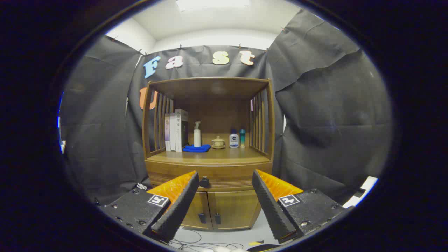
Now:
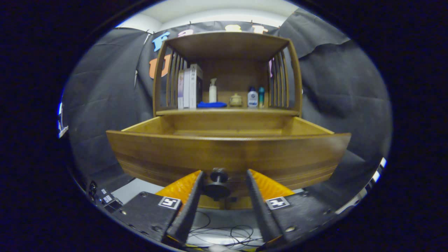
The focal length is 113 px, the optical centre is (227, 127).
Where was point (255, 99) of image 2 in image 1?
[236, 141]
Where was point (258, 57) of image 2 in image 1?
[240, 96]
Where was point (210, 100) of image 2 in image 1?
[195, 143]
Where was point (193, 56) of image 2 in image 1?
[178, 96]
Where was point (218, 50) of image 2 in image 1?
[201, 94]
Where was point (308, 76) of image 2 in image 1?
[291, 108]
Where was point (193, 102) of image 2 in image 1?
[179, 146]
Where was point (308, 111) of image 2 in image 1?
[290, 143]
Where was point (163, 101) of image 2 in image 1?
[151, 134]
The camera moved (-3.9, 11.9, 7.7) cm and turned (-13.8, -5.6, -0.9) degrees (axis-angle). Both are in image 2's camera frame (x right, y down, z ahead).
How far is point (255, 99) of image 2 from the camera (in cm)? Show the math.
In image 1: (236, 141)
Lens distortion: too large to triangulate
Depth ≈ 64.2 cm
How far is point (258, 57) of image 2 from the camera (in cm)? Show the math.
In image 1: (240, 96)
Lens distortion: too large to triangulate
Depth ≈ 53.3 cm
